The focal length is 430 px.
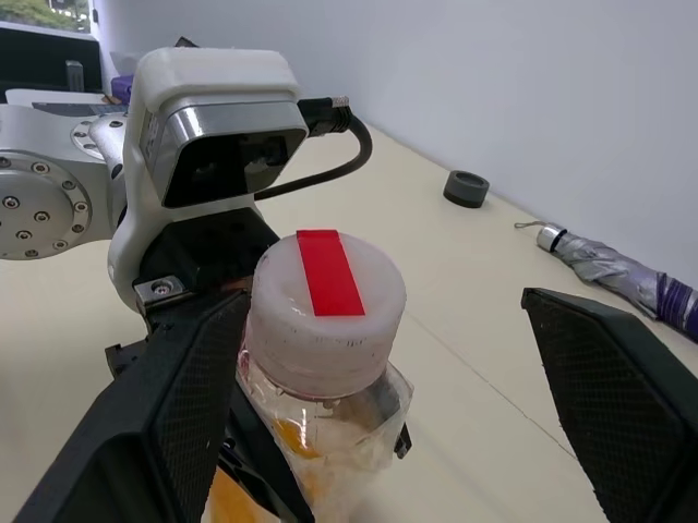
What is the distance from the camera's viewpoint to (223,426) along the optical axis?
8.4 centimetres

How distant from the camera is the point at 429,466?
26.3 centimetres

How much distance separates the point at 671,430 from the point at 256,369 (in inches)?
3.50

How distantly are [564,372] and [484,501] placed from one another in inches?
8.09

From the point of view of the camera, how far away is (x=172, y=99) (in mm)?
110

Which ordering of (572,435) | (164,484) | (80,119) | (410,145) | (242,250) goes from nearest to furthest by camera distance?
(164,484)
(572,435)
(242,250)
(80,119)
(410,145)

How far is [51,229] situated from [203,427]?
6.80 inches

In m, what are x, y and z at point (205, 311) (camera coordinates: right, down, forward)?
(-0.027, 0.010, 0.083)

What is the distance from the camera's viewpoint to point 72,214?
0.654 ft

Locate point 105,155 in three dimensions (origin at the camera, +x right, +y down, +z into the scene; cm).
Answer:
(-10.8, -4.9, 19.4)

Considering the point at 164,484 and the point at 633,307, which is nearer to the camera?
the point at 164,484

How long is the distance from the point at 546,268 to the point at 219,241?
0.48 meters

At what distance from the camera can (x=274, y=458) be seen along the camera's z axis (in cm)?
11.4

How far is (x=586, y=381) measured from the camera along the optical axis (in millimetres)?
78

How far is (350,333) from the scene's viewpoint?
10.3 cm

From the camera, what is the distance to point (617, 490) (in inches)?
2.74

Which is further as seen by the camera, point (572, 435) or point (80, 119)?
point (80, 119)

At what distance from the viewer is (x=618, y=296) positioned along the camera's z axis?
50.4cm

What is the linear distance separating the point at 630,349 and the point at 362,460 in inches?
3.09

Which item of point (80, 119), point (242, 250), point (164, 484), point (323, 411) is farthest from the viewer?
point (80, 119)

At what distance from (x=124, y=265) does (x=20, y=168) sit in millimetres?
69

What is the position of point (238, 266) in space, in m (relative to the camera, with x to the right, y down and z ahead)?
(-0.036, 0.002, 0.148)
